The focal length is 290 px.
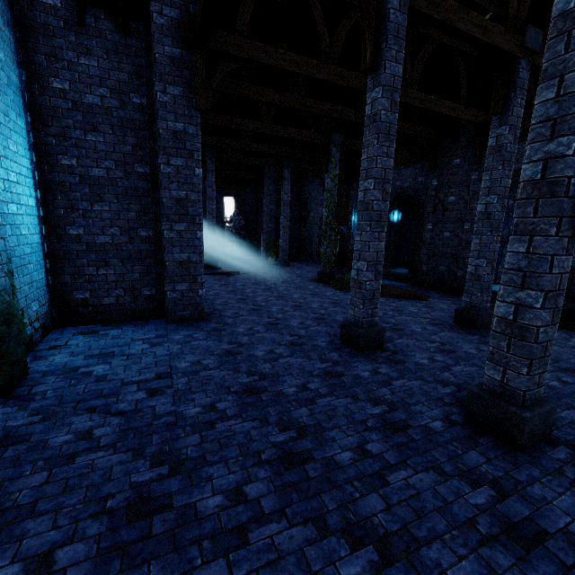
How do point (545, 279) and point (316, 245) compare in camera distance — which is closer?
point (545, 279)

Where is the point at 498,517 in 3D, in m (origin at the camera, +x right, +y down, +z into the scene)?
(1.94, 2.11, 2.65)

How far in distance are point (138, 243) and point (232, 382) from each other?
4.75 m

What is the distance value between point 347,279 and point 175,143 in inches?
400

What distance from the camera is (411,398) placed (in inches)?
178

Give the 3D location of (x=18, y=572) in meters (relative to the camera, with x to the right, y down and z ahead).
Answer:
(-1.97, 2.09, 2.11)

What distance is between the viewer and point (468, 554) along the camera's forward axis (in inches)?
91.6

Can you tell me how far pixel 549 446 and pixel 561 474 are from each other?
492 mm

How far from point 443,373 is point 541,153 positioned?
3.80 meters

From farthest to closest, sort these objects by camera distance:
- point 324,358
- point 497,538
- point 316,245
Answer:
point 316,245 → point 324,358 → point 497,538

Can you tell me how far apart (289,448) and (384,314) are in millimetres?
6668

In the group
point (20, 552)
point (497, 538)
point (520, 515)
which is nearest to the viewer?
point (20, 552)

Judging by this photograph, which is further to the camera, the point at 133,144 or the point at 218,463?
the point at 133,144

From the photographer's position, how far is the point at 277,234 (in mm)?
24391

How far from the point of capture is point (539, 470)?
320 cm

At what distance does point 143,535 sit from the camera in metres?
2.39

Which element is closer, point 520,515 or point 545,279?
point 520,515

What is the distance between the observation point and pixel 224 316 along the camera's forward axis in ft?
27.5

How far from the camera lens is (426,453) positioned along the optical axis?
11.1 feet

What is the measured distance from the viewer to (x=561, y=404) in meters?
4.48

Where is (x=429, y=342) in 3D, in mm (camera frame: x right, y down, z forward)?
(3409, 1323, 6883)

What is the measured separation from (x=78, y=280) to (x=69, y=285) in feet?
0.71

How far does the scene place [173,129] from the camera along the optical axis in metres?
6.80
